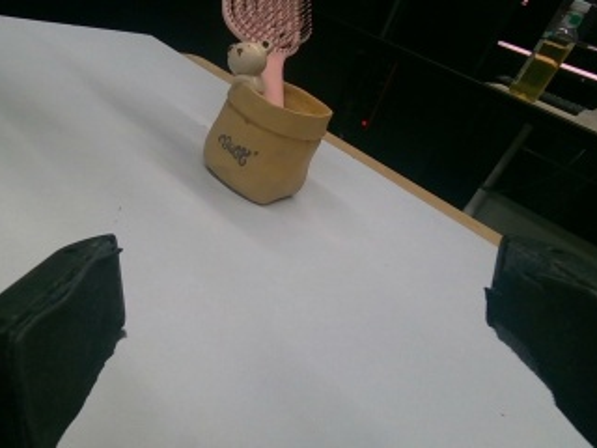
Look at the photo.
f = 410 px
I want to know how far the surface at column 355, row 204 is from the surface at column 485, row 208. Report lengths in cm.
142.9 centimetres

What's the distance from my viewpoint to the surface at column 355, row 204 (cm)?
37.2 centimetres

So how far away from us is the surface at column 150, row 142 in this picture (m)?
0.330 metres

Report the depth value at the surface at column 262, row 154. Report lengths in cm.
28.7 centimetres

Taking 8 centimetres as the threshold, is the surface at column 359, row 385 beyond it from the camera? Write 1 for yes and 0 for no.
1

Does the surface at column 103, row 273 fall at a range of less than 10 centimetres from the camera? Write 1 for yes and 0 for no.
1

